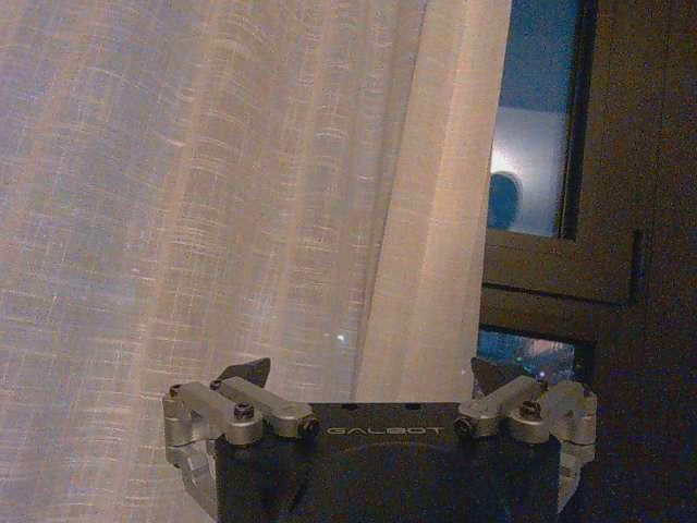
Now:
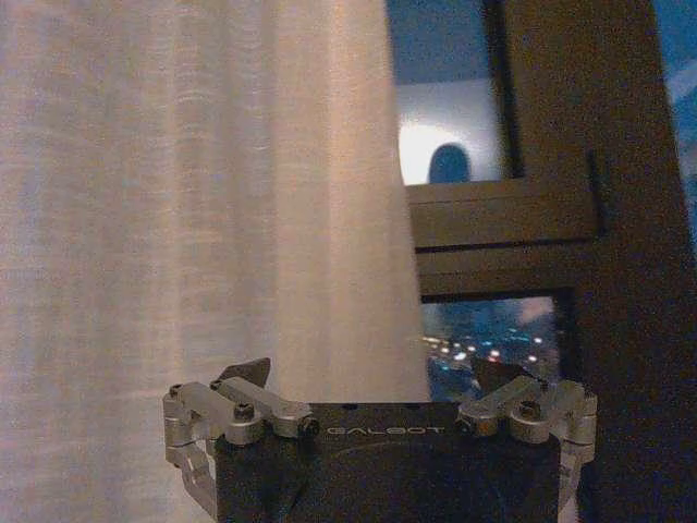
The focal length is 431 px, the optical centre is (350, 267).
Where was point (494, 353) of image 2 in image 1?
hidden
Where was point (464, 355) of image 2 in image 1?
hidden
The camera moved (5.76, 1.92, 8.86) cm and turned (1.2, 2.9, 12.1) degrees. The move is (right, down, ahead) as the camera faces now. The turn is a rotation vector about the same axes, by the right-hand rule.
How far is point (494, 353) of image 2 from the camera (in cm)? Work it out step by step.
In image 1: hidden, so can't triangulate
Depth ≈ 48.2 cm
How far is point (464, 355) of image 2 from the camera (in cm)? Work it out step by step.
In image 1: hidden, so can't triangulate
Depth ≈ 48.6 cm
